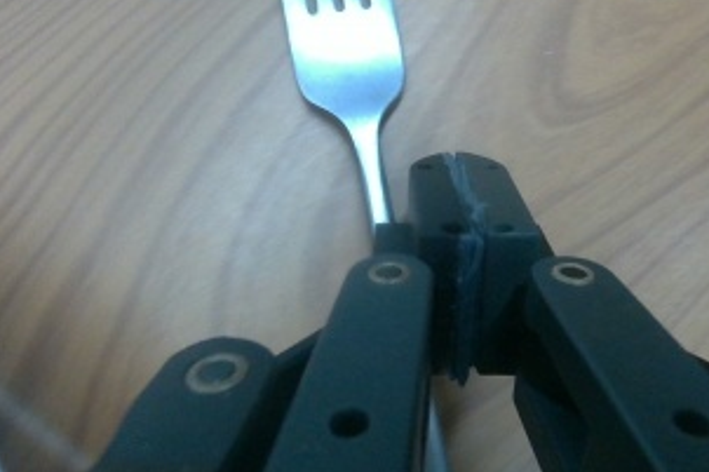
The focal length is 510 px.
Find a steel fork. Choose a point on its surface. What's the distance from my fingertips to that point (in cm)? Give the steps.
Where the fingertips would meet: pixel (440, 224), depth ≈ 10.8 cm
Steel fork: pixel (346, 36), depth ≈ 11.1 cm
Ahead = object depth - fingertip depth = 11.1 - 10.8 = 0.3 cm
Right of the fingertips ≈ -2.0 cm
Down from the fingertips ≈ -4.1 cm
Total distance = √(ahead² + right² + down²) = √(0.3² + (-2.0)² + (-4.1)²) = 4.6 cm
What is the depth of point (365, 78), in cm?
11.1
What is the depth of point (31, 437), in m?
0.097
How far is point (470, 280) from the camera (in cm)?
8.4
